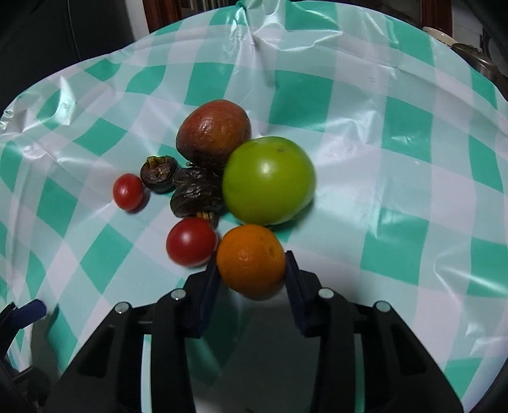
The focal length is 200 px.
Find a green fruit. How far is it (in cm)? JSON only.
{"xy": [270, 179], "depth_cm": 11.0}
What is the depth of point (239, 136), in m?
0.14
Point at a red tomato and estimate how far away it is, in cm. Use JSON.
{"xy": [190, 241], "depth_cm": 11.5}
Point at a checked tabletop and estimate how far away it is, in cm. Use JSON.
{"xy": [413, 133], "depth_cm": 12.8}
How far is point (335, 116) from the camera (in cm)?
15.5
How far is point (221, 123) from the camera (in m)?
0.14
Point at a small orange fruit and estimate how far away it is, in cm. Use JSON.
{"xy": [251, 260], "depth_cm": 9.7}
